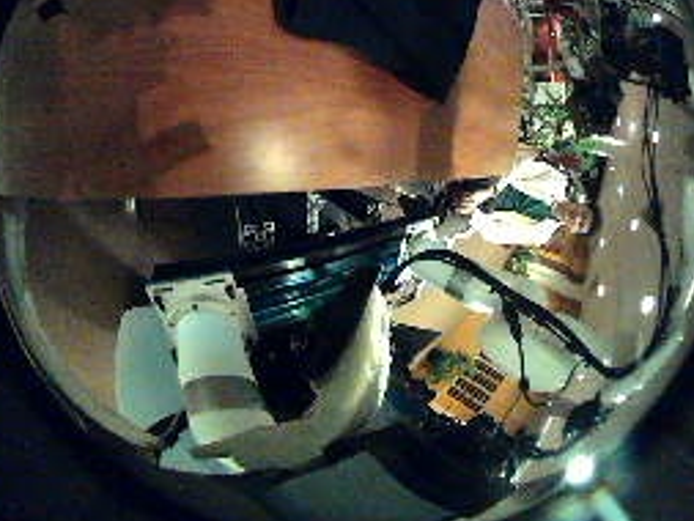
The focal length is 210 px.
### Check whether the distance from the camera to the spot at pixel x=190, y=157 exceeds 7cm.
Yes.

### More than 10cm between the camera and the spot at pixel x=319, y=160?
Yes.

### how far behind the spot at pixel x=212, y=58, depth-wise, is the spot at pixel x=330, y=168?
12.4cm.

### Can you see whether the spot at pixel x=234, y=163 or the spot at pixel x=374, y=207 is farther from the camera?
The spot at pixel x=374, y=207.

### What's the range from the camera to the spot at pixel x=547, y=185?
77.6cm.

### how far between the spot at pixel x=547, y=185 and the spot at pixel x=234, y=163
134.7cm.

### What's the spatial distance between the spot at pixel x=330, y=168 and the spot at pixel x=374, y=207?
22.1cm.

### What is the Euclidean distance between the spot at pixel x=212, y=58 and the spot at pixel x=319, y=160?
15.0cm.

